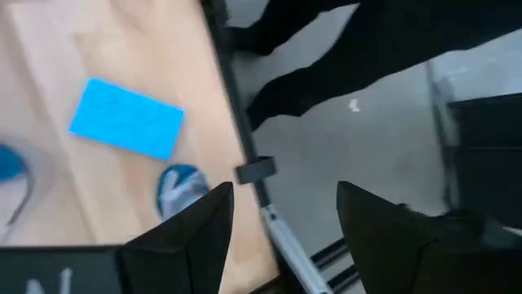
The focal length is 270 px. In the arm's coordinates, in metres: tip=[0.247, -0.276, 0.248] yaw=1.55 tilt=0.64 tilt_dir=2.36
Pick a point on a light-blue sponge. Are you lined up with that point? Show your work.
Light-blue sponge: at (122, 118)
Where the gripper would land if lowered vertically: (181, 182)
Gap right in the image ≈ -0.070 m
Gap up in the image ≈ 0.072 m
Image right, in the arm's axes = (cos(yaw), sin(yaw)) = (cos(1.55), sin(1.55)) = (0.021, 1.000)
Image up, in the arm's axes = (-sin(yaw), cos(yaw)) = (-1.000, 0.021)
Move = gap right * image right + gap up * image up = -0.070 * (0.021, 1.000) + 0.072 * (-1.000, 0.021) = (-0.073, -0.068) m
Target = tip + move = (0.247, -0.276) + (-0.073, -0.068) = (0.174, -0.344) m
Distance to move = sqrt((-0.073)^2 + (-0.068)^2) = 0.100 m
Lined up (within 0.02 m)? 0.100 >= 0.02, so no
